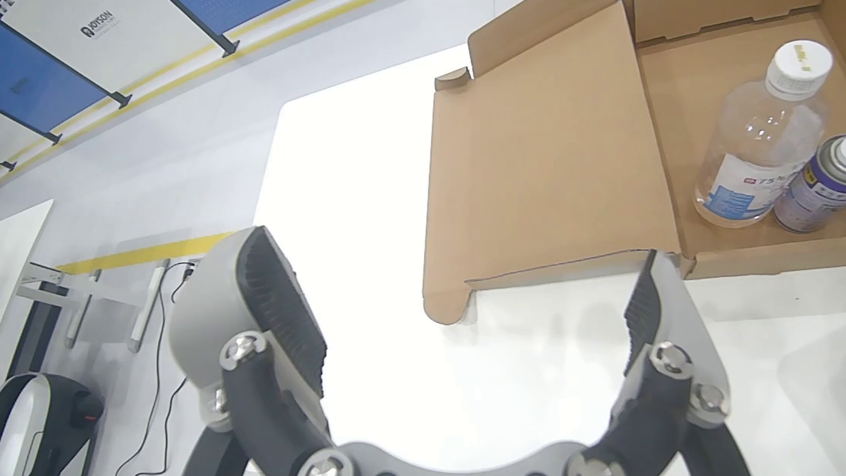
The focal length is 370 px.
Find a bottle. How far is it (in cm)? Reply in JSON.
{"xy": [757, 148], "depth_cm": 23.6}
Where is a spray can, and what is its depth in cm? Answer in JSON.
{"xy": [821, 181], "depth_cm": 25.3}
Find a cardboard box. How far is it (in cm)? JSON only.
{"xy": [729, 19], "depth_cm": 40.0}
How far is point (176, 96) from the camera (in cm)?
274.9
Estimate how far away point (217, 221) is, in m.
1.924
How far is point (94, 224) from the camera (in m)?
2.483
